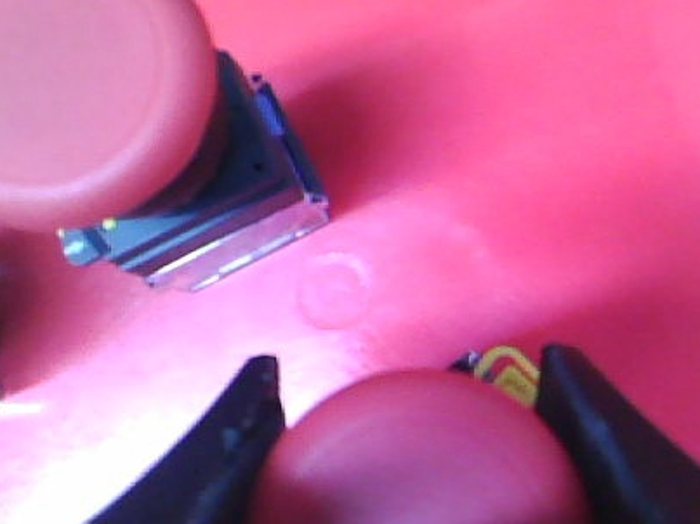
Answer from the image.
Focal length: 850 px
**Question:** Quick one: point (96, 37) nearer the lens than point (395, 472)?
**Answer:** No

**Question:** From where this photo was taken, how far away is point (226, 32)?
**Answer:** Roughly 0.188 m

**Question:** Work out how far point (692, 160) is from the camera's viewpoint.
**Answer:** Roughly 0.169 m

**Question:** Let me know the depth of point (146, 372).
**Answer:** Roughly 0.179 m

**Question:** Judge whether point (419, 236) lies more than 0.41 m away from the camera.
**Answer:** No

**Question:** Is point (563, 45) nearer than 0.08 m to the camera or not?
**Answer:** No

